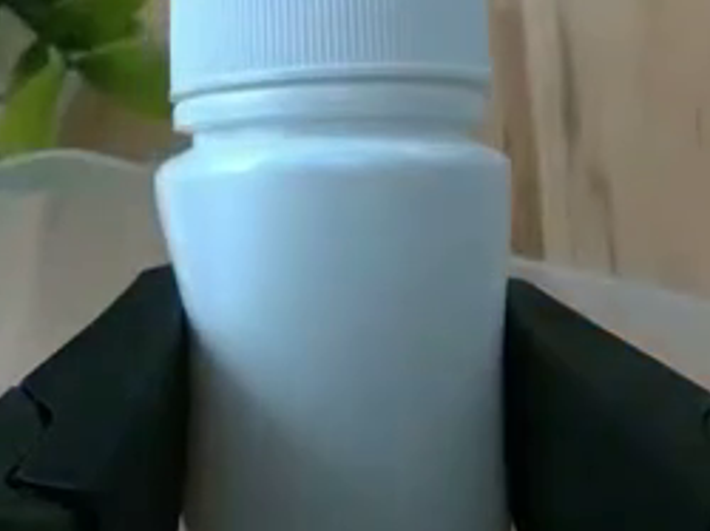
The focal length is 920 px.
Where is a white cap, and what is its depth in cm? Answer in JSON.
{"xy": [313, 7], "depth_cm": 9.0}
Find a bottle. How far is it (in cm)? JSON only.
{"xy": [333, 188], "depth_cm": 8.8}
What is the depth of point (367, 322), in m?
0.089
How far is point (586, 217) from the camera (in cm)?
24.1
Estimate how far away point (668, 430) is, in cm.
7.0
